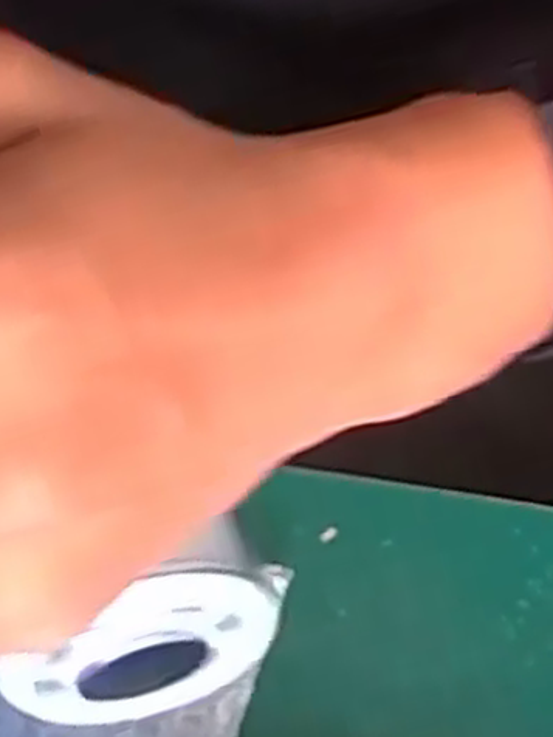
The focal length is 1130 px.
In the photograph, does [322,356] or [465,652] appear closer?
[322,356]

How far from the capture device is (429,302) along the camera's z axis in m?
0.200

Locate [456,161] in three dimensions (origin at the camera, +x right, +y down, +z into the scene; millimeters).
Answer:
(32, -36, 204)

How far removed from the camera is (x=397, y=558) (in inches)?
12.04

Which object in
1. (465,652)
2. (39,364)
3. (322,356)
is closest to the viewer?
(39,364)

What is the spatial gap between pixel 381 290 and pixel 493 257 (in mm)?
25

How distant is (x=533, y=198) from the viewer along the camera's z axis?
0.683 ft

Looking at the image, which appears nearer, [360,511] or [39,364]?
[39,364]

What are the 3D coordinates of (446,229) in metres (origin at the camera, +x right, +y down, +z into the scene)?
(0.030, -0.024, 0.200)

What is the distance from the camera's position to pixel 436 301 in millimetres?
201

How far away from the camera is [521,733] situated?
11.39 inches

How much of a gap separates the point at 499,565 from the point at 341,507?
0.151 feet

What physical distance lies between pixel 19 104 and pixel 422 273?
0.072 metres

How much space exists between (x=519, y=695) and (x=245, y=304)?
165mm

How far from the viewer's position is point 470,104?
0.210m

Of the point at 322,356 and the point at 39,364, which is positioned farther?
the point at 322,356

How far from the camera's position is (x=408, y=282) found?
0.196 meters

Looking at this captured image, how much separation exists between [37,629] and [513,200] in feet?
0.366

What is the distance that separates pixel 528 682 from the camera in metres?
0.294

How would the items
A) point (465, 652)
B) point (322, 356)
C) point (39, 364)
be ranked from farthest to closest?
point (465, 652)
point (322, 356)
point (39, 364)

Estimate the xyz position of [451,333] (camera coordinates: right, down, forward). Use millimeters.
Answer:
(32, -6, 208)

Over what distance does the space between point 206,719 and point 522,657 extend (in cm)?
8.6

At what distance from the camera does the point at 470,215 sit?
0.202m
